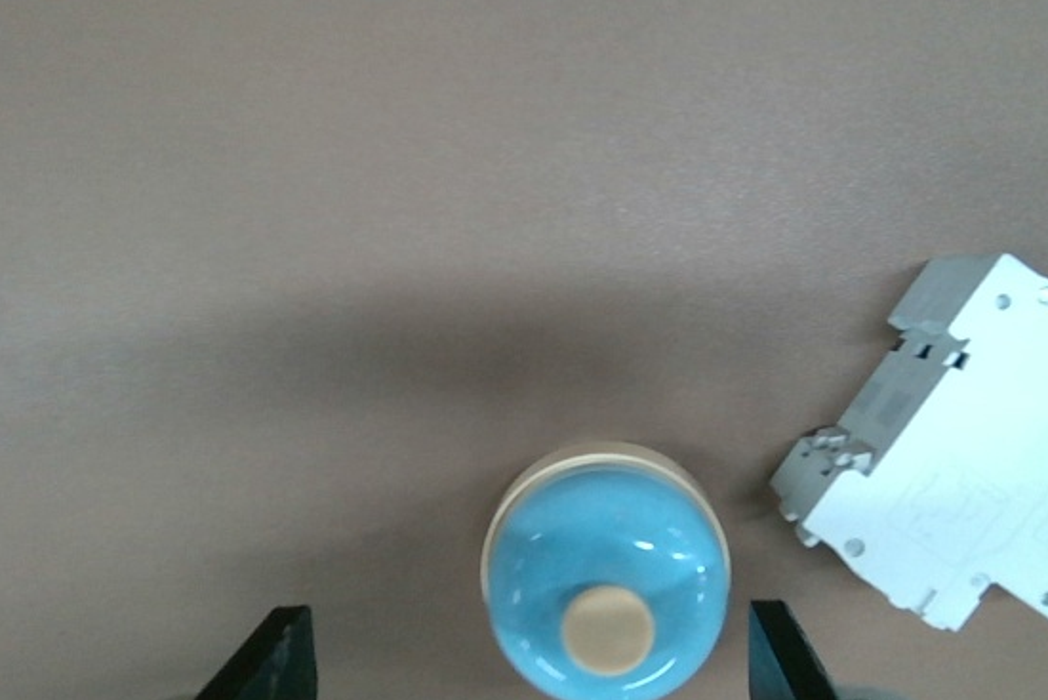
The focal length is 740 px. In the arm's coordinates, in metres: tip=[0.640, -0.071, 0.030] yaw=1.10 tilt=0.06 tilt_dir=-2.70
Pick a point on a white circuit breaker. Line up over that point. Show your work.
White circuit breaker: pixel (986, 470)
Going straight down, the gripper lands at: (531, 616)
Gap right in the picture ≈ 0.098 m
Gap up in the picture ≈ 0.032 m
Picture right, in the arm's axes = (cos(yaw), sin(yaw)) = (cos(1.10), sin(1.10)) = (0.454, 0.891)
Picture up, in the arm's axes = (-sin(yaw), cos(yaw)) = (-0.891, 0.454)
Move = gap right × picture right + gap up × picture up = 0.098 × (0.454, 0.891) + 0.032 × (-0.891, 0.454) = (0.016, 0.102) m
Target = tip + move = (0.640, -0.071) + (0.016, 0.102) = (0.656, 0.031) m
Distance to move = √(0.016² + 0.102²) = 0.103 m
Lined up before the move (within 0.02 m)? 0.103 ≥ 0.02, so no
